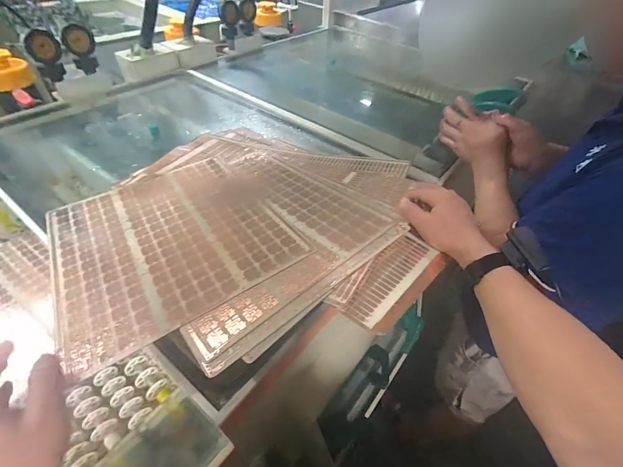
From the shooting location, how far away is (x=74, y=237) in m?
0.533

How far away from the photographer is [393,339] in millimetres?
790

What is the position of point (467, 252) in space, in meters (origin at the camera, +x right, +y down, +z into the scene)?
(0.210, 0.026, 0.404)

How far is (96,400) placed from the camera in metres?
0.540

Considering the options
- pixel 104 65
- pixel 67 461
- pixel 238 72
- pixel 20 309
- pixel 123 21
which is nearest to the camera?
pixel 67 461

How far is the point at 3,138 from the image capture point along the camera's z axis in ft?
2.592

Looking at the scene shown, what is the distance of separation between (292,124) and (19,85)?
814 mm

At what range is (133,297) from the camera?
421mm

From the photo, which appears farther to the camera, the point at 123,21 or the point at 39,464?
the point at 123,21

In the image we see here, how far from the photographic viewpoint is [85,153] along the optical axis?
30.47 inches

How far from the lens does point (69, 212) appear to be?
0.585 meters

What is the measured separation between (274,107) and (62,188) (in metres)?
0.603

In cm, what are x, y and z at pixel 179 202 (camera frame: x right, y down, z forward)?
(-24.1, -5.6, 58.5)

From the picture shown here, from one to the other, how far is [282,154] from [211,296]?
1.311 ft

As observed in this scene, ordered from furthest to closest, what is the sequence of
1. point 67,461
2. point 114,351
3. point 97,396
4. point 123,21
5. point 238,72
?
point 123,21 → point 238,72 → point 97,396 → point 67,461 → point 114,351

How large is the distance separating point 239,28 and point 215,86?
0.383 m

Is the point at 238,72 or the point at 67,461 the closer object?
the point at 67,461

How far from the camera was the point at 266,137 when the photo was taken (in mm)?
802

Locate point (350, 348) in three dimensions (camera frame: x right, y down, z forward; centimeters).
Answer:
(7.2, 21.1, 55.4)

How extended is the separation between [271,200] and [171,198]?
193 mm

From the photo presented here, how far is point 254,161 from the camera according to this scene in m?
0.673

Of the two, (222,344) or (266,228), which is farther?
(266,228)

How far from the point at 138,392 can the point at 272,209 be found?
0.411m
